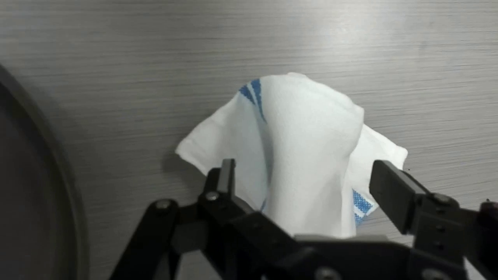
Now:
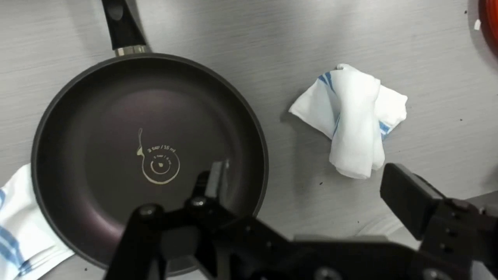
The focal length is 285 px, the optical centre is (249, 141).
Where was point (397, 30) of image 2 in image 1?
[397, 30]
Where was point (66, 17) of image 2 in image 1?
out of view
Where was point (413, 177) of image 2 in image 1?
on the gripper
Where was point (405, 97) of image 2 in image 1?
[404, 150]
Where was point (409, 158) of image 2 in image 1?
hidden
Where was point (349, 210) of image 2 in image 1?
out of view
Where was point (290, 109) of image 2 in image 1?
[177, 149]
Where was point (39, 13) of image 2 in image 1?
out of view
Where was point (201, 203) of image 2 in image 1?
on the gripper
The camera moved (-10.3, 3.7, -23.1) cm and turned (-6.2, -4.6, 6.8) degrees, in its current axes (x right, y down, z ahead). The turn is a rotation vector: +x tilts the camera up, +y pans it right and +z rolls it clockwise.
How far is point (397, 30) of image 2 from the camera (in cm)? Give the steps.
In image 1: (397, 30)
Lens distortion: small
Without the rotation = (397, 30) rotated by (6.2, 4.6, -6.8) degrees = (419, -34)
Shift in y = -34 - 30 = -64 px
Pixels from centre = -34 - 141 = -175 px
Depth = (focal length × move down - pixels from centre × move ahead) / shift = (285 × 3.7 - (-175) × (-23.1)) / (-64) = (1054.5 - 4042.5) / (-64) = -2988 / (-64) = 46.7 cm
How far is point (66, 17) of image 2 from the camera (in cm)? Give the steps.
In image 1: out of view, so can't triangulate
Estimated depth ≈ 41.0 cm
